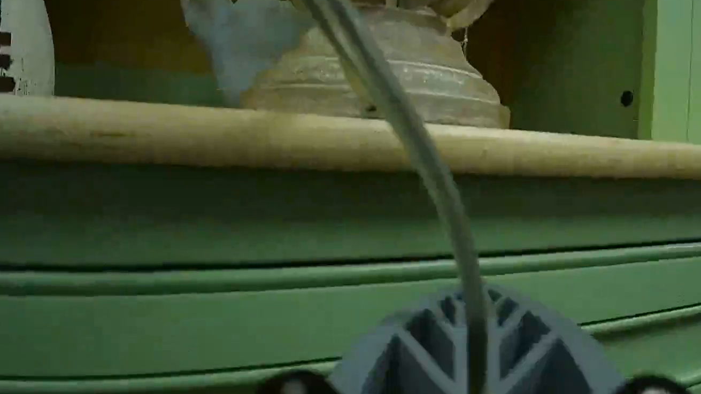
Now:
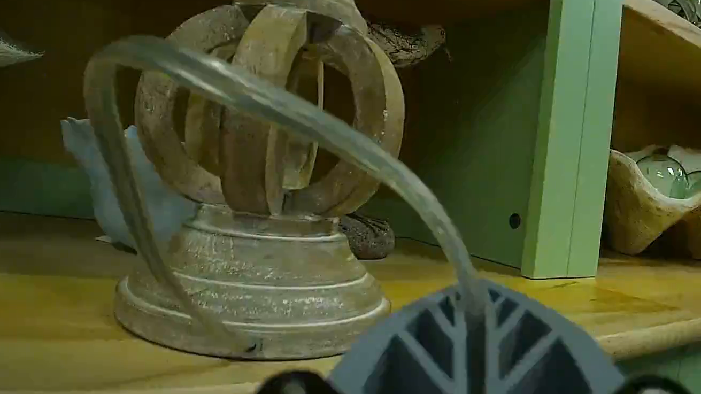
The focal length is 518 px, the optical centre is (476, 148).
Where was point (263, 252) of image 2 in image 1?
[380, 35]
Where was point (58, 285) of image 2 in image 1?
hidden
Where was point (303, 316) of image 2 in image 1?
[424, 84]
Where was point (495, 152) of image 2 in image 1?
[601, 30]
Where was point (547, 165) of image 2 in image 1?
[658, 28]
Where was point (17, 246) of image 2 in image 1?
hidden
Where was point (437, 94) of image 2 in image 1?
out of view
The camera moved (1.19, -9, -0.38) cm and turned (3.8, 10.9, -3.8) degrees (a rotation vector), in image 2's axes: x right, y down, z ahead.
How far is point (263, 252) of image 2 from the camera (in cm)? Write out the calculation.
In image 1: (380, 35)
Lens distortion: small
With the camera's turn undone = (380, 35) rotated by (-3.8, -10.9, 3.8) degrees = (282, 56)
Disparity in y = 56 - 252 = -196 px
Pixels from centre = 56 - 148 = -92 px
Depth = (focal length * move down - pixels from centre * move ahead) / disparity = (518 * (-9) - (-92) * (-0.38)) / (-196) = (-4662 - 34.96) / (-196) = -4696.96 / (-196) = 24.0 cm
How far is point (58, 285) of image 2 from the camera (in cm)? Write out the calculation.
In image 1: hidden, so can't triangulate
Depth: about 25.7 cm
